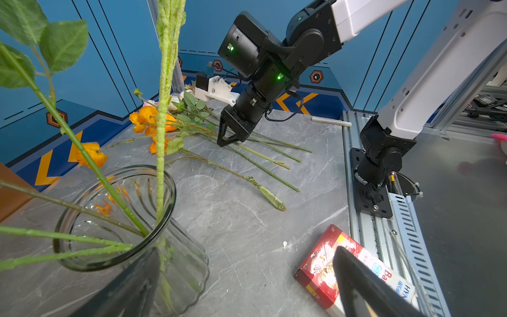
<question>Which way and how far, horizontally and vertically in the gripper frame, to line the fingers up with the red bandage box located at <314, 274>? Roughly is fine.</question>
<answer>Move the gripper 11 centimeters right and 19 centimeters down.</answer>
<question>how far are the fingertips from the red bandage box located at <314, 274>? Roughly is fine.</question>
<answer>24 centimeters in a straight line.</answer>
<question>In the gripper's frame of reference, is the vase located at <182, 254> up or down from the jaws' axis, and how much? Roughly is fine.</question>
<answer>The gripper's vertical error to the vase located at <182, 254>, expressed in its own frame, is 12 centimeters down.</answer>
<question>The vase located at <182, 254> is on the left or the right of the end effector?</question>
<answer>Left, no doubt.</answer>
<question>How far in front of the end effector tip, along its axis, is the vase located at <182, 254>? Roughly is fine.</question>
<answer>That'd be 9 centimeters.</answer>
